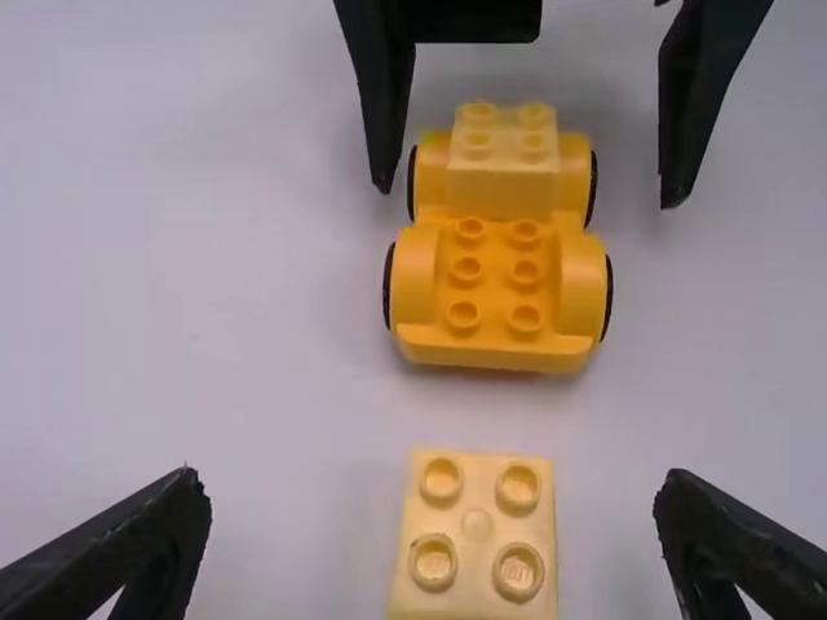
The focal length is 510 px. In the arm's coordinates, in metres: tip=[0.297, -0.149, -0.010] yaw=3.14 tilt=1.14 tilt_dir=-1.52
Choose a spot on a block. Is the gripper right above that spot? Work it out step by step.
Block: at (478, 541)
Where the gripper would land: (431, 512)
Offset right in the image ≈ 0.009 m
Offset up in the image ≈ -0.006 m
Image right, in the arm's axes = (cos(yaw), sin(yaw)) = (cos(3.14), sin(3.14)) = (-1.000, 0.002)
Image up, in the arm's axes = (-sin(yaw), cos(yaw)) = (-0.002, -1.000)
Move = offset right × image right + offset up × image up = 0.009 × (-1.000, 0.002) + (-0.006) × (-0.002, -1.000) = (-0.009, 0.006) m
New position = tip + move = (0.297, -0.149) + (-0.009, 0.006) = (0.288, -0.143) m
Length of the move = √((-0.009)² + 0.006²) = 0.011 m
Lined up (within 0.02 m)? 0.011 < 0.02, so yes
